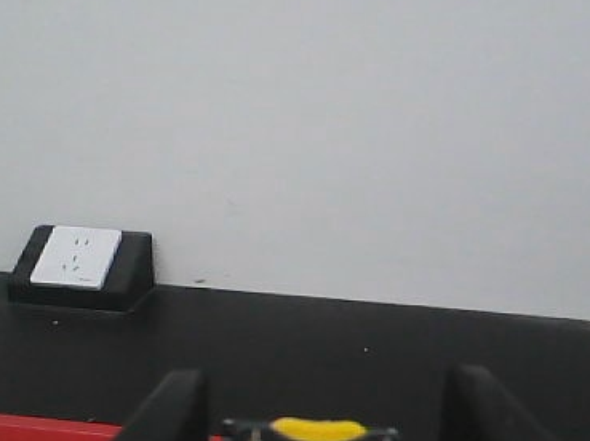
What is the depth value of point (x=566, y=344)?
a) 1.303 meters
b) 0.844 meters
b) 0.844 meters
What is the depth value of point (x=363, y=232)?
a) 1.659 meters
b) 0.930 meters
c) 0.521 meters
b) 0.930 meters
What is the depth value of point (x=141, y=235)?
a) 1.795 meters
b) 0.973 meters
b) 0.973 meters
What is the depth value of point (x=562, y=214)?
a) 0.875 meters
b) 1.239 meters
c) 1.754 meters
a) 0.875 meters
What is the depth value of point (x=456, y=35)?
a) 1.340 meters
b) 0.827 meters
b) 0.827 meters
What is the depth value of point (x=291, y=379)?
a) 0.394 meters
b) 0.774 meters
b) 0.774 meters
